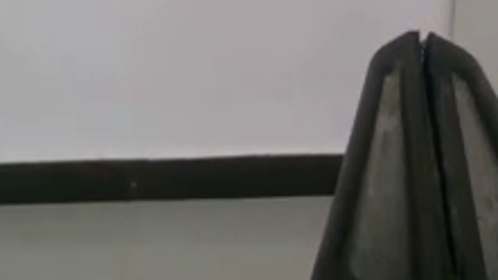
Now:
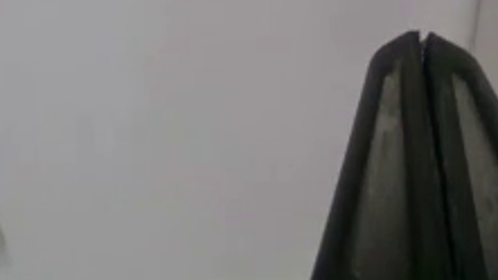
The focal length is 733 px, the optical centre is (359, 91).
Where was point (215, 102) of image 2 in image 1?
out of view
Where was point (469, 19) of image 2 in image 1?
out of view
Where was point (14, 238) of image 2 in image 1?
out of view
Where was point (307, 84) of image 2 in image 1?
out of view
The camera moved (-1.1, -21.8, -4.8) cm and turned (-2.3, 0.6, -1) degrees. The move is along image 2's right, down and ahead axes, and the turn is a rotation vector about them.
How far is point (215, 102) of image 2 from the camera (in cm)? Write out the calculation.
Same point in image 1: out of view, so can't triangulate
Depth ~ 64.8 cm
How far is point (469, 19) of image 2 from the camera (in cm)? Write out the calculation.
Same point in image 1: out of view, so can't triangulate
Depth ~ 61.5 cm
